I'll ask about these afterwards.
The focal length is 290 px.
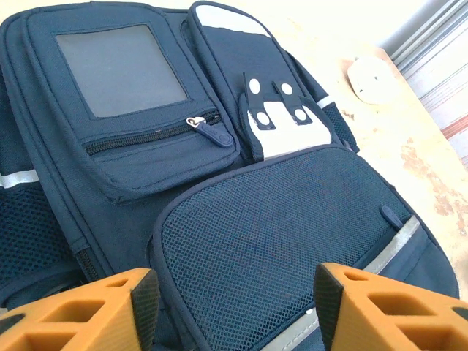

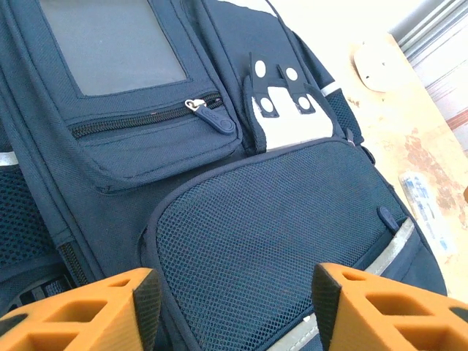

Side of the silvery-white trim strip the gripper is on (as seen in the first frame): right
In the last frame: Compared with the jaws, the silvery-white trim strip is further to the right in the image.
